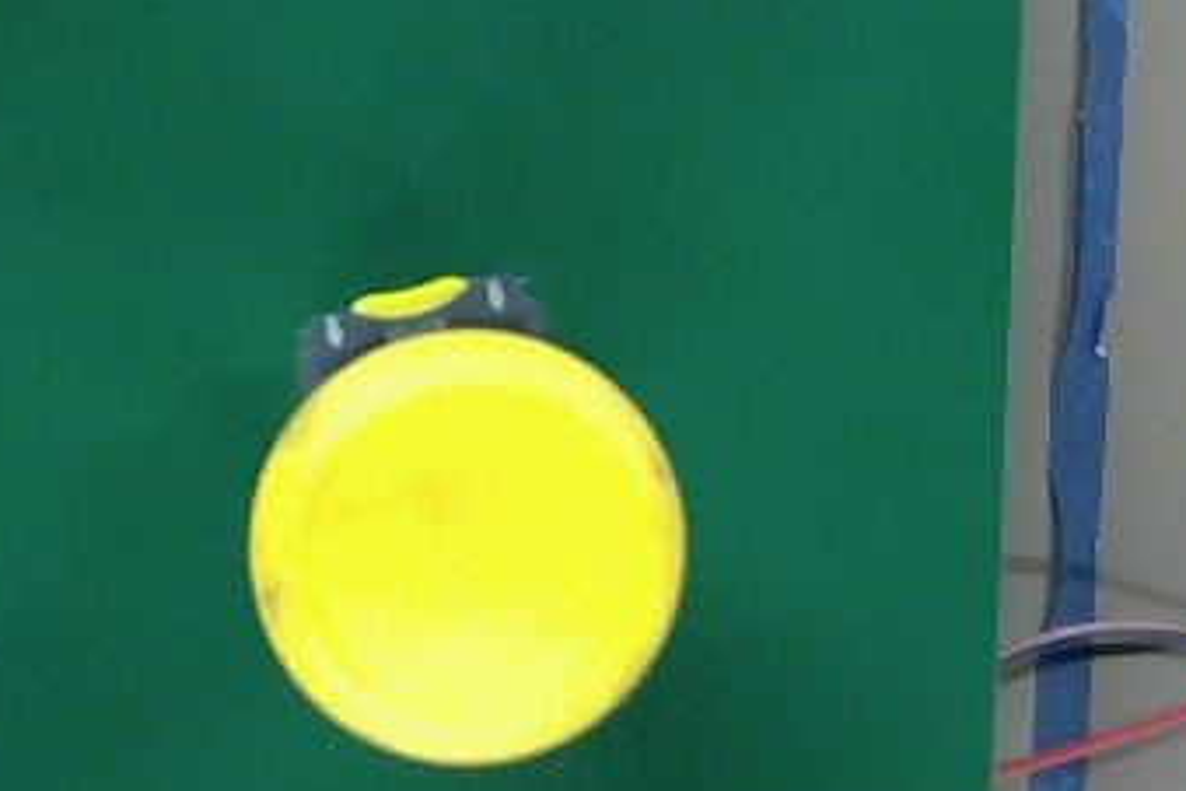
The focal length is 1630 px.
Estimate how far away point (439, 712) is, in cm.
15.7
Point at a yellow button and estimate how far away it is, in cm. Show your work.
Position in the image: (470, 505)
Endpoints: (264, 615), (673, 479)
Size in the image = sqrt((673 - 264)^2 + (615 - 479)^2) = 431 px
Physical size ≈ 4.2 cm
Depth = focal length * physical size / size in the image = 1630 * 4.2 / 431 = 15.9 cm
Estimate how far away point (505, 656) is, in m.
0.156
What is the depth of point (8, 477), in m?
0.214
